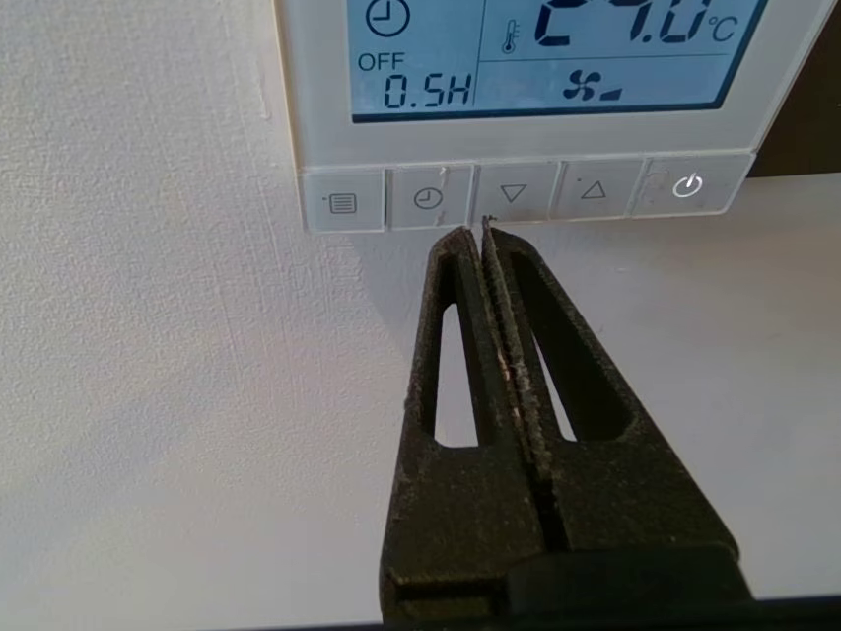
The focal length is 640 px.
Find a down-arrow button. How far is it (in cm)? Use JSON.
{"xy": [513, 194], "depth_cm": 11.6}
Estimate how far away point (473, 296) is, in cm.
10.5
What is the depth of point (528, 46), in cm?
9.5
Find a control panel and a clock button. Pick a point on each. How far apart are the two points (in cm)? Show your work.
Control panel: at (544, 142), depth ≈ 10.8 cm
Clock button: at (429, 198), depth ≈ 11.5 cm
Offset in the image plane ≈ 2.1 cm
Depth offset = 11.5 - 10.8 = 0.7 cm
Total distance = √(offset in the image plane² + depth offset²) = √(2.1² + 0.7²) = 2.2 cm
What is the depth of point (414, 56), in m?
0.10
